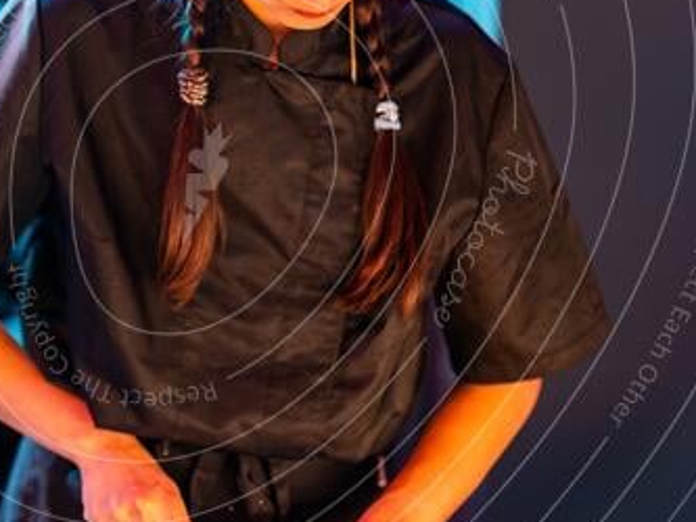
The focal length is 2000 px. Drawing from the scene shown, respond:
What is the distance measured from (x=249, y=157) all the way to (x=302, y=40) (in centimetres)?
8

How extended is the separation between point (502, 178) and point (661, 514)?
84 cm

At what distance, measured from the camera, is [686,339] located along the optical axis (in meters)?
2.02

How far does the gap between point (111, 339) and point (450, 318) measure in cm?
22

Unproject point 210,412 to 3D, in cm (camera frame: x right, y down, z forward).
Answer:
(-9, 10, 129)

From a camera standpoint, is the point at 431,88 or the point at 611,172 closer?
the point at 431,88

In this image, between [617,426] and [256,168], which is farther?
[617,426]

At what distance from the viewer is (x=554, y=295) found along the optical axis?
1315 millimetres

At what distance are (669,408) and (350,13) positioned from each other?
0.85 metres

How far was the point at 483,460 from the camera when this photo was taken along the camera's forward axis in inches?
51.0

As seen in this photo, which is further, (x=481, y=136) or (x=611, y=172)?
(x=611, y=172)

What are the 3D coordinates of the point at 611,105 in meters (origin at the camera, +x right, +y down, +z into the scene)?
(0.25, -0.15, 1.90)

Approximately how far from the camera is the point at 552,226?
131 centimetres

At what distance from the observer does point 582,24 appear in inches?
73.2

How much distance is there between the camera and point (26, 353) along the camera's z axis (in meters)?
1.36

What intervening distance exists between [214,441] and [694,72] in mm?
831

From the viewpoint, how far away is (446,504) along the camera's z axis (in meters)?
1.25

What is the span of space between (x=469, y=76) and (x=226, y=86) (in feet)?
0.52

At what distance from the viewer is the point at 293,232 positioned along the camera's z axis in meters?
1.29

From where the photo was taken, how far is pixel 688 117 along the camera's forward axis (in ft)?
6.43

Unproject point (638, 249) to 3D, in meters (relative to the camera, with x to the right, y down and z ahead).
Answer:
(0.28, -0.01, 1.96)
